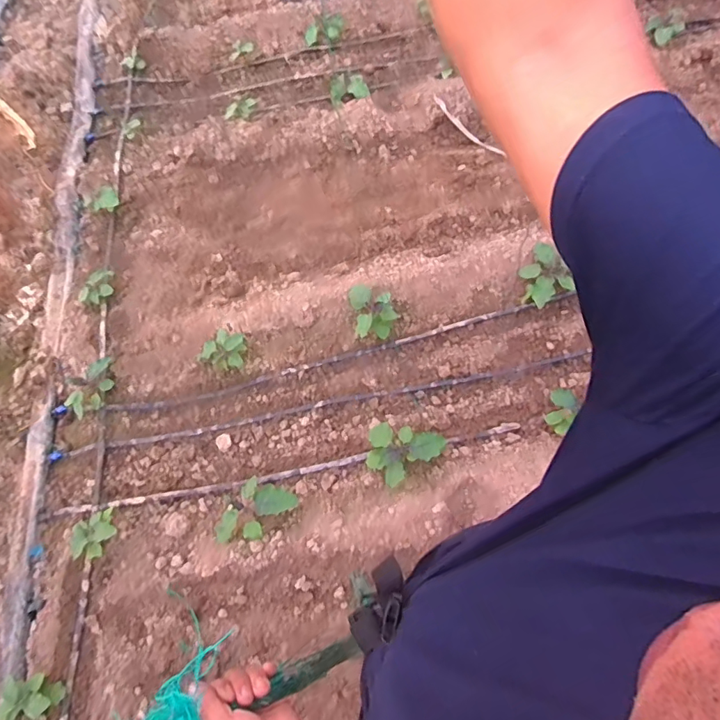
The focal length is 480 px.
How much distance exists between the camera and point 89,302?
206.0 centimetres

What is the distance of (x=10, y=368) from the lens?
1.978 metres

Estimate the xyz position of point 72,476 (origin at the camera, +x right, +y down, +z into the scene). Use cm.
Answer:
(-105.0, 42.6, 177.0)

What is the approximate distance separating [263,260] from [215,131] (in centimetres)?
81.3

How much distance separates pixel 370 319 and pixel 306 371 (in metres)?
0.319

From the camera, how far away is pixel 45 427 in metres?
1.833

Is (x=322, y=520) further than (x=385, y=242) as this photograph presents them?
No

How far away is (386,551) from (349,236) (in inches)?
52.15

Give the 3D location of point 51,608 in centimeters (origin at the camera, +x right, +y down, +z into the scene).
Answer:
(-99.1, 79.7, 155.4)

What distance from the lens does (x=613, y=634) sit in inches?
9.34

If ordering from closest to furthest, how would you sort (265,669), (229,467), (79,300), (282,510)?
(265,669) → (282,510) → (229,467) → (79,300)

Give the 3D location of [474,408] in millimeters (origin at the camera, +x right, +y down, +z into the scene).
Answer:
(420, 177, 1773)

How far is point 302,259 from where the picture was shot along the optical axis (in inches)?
85.01

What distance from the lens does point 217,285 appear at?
6.696 feet

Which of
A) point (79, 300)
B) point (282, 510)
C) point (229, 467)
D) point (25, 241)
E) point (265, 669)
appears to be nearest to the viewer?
point (265, 669)

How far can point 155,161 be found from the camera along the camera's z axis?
2.511m

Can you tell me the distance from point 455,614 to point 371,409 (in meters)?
1.435

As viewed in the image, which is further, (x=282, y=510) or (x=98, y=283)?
(x=98, y=283)

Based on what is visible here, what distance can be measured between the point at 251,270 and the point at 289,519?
1.054 meters

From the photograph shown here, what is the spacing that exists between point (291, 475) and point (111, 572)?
2.097ft

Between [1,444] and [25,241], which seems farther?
[25,241]

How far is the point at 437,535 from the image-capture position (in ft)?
4.906

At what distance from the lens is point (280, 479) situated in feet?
5.518
